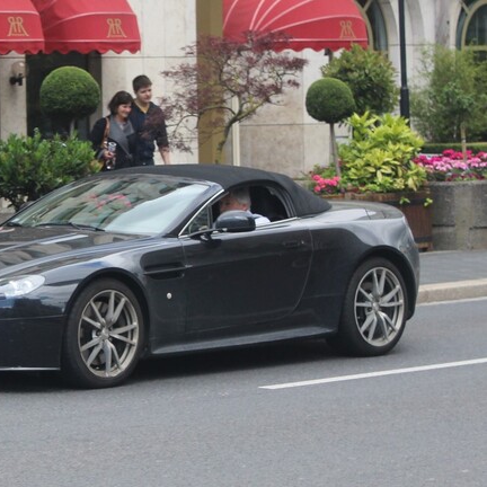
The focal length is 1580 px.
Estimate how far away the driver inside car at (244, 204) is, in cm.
1123.4
